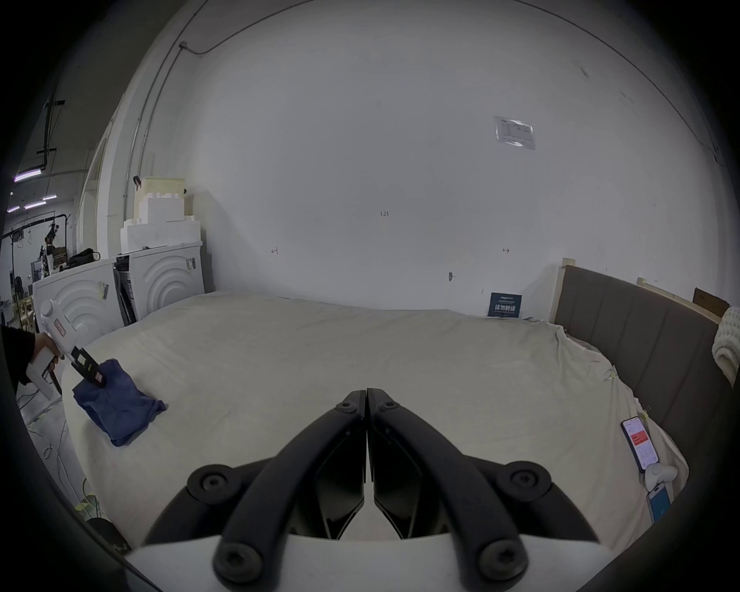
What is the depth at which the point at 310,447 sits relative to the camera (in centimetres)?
5.8

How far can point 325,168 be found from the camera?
39.91 inches

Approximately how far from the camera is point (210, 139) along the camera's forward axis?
3.624 feet

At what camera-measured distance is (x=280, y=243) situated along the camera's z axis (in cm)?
117.7

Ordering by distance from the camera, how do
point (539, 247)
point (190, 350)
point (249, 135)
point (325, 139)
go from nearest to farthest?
point (190, 350), point (539, 247), point (325, 139), point (249, 135)

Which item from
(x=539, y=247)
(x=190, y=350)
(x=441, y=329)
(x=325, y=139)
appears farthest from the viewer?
(x=325, y=139)

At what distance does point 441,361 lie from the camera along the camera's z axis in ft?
1.951

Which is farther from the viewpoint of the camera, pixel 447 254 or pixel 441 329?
pixel 447 254

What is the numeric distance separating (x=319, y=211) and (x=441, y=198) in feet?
2.033

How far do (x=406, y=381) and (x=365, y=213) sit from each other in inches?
32.19

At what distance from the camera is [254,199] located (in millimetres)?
1145

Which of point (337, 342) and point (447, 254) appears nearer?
point (337, 342)

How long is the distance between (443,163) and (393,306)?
0.765 meters

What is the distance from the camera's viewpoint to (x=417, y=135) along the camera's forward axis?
0.874m

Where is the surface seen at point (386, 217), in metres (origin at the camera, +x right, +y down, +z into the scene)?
(0.080, -0.383, 1.017)

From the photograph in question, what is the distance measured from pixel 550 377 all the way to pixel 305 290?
3.904 feet

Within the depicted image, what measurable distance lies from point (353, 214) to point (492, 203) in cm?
68.9

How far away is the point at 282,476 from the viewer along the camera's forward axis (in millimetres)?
44

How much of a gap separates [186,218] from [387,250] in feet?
4.475

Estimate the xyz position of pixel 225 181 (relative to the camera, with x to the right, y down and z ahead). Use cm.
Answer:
(-100.0, -79.3, 116.2)

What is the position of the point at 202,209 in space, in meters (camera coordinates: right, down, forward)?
(-1.280, -0.667, 1.262)

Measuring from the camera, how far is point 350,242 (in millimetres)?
1087

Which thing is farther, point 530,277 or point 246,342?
point 530,277
